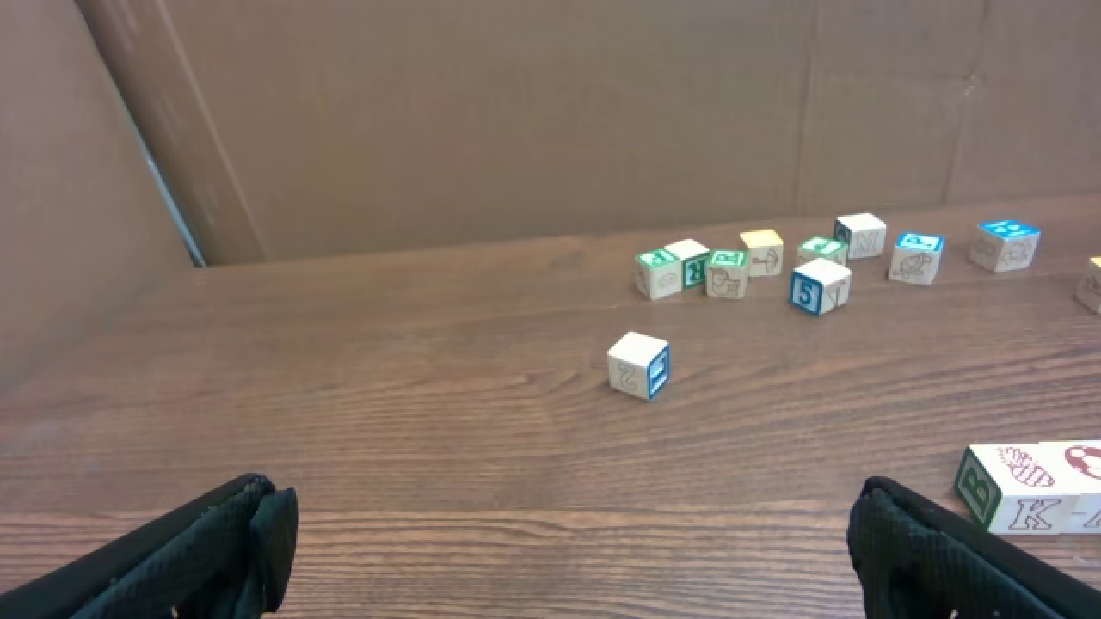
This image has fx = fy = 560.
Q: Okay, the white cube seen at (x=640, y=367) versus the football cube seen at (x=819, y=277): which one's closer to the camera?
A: white cube
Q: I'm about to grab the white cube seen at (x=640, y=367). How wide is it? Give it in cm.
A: 4.4
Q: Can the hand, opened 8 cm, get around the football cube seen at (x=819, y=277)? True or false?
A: True
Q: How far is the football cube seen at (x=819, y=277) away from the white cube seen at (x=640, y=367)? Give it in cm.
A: 16.5
